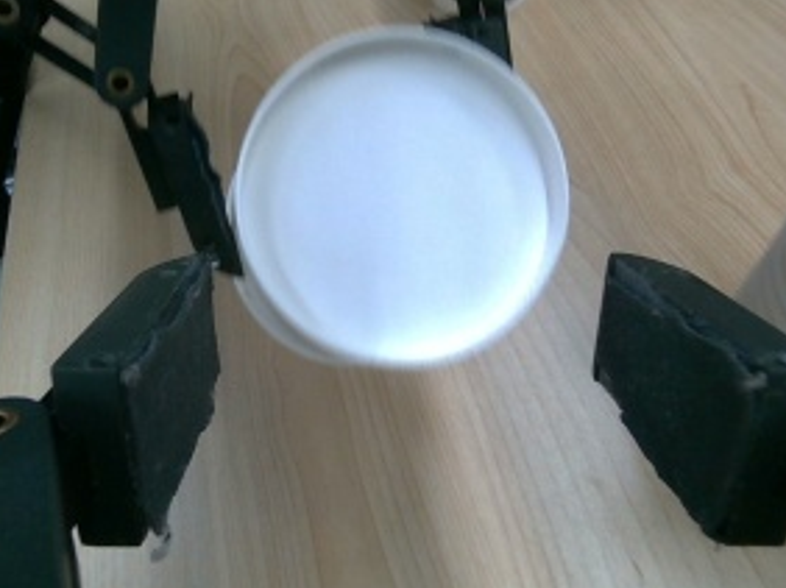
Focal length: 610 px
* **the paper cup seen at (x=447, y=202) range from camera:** 13 cm
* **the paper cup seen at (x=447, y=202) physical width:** 7 cm
